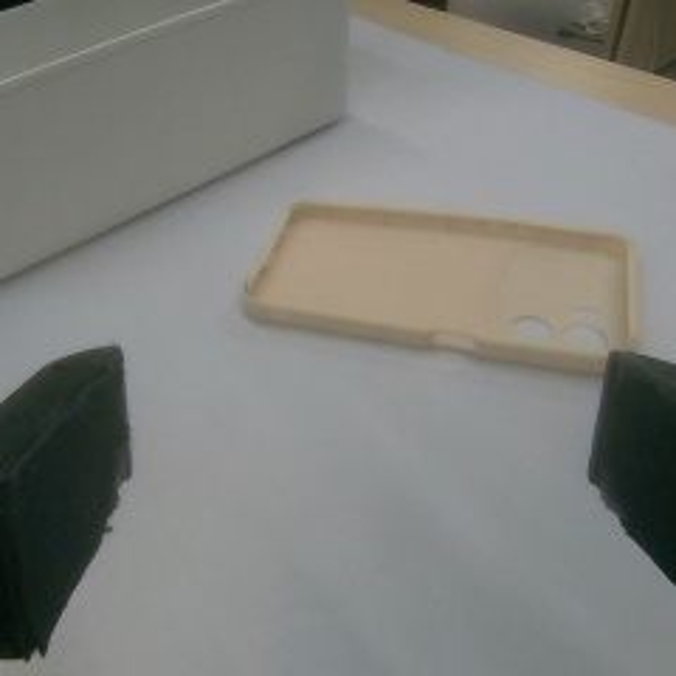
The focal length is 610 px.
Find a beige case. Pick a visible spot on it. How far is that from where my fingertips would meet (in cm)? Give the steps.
Where the fingertips would meet: pixel (351, 373), depth ≈ 11.2 cm
Beige case: pixel (505, 288), depth ≈ 27.7 cm
Ahead = object depth - fingertip depth = 27.7 - 11.2 = 16.5 cm
Right of the fingertips ≈ 8.3 cm
Down from the fingertips ≈ -2.9 cm
Straight-line distance = √(ahead² + right² + down²) = √(16.5² + 8.3² + (-2.9)²) = 18.7 cm
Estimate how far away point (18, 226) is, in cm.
30.3
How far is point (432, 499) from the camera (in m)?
0.213
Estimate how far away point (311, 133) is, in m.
0.389
